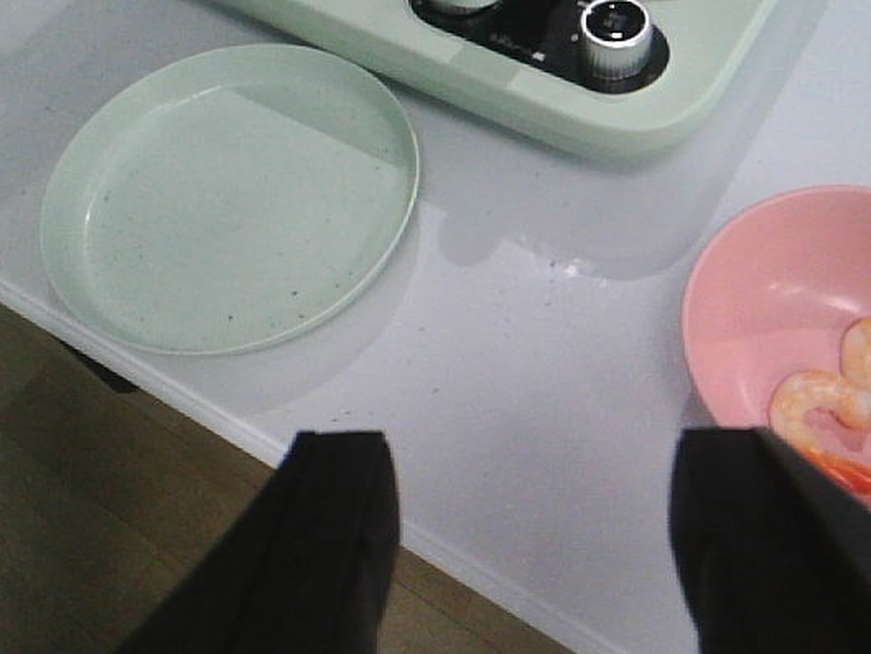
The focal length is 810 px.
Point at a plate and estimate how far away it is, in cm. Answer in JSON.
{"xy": [232, 198], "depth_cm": 41.6}
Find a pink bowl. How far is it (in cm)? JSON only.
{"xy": [810, 261], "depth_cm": 35.1}
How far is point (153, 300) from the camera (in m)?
0.389
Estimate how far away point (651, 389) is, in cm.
36.0
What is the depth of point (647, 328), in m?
0.374
